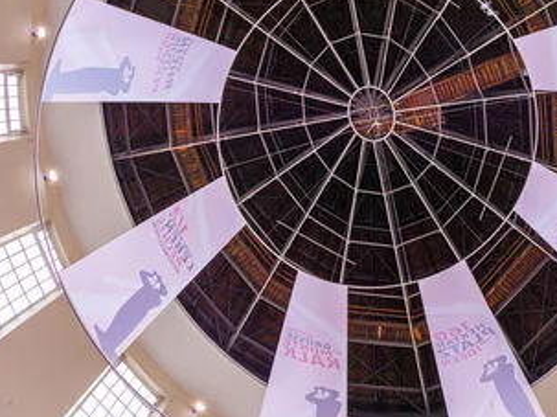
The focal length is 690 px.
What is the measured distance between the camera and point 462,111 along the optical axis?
23276mm

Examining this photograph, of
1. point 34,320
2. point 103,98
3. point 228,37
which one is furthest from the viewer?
point 228,37

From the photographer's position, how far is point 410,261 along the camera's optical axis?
84.0ft

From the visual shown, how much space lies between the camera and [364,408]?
952 inches

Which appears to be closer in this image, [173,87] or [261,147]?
[173,87]

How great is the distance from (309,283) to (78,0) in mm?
9451

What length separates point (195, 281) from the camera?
24.6 m

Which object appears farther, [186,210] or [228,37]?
[228,37]

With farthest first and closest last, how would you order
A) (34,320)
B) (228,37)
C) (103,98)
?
(228,37)
(34,320)
(103,98)

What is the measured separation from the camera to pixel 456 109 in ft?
75.3

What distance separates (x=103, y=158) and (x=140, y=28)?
5763mm

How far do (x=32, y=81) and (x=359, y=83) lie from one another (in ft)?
35.9

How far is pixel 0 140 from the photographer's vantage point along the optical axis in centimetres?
1930

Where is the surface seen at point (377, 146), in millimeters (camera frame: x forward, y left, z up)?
(21851, -3195, 2010)

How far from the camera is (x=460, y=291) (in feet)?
60.7

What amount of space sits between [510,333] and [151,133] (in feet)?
46.8

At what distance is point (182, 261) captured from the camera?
1865 centimetres

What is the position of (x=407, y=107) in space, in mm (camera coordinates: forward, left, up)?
(21925, -4187, 3295)

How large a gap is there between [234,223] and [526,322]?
11.4 meters

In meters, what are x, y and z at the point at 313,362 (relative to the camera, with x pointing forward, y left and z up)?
(18.95, -0.99, -4.14)

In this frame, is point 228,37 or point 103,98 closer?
point 103,98

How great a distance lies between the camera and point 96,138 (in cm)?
2133

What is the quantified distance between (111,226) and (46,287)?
259cm
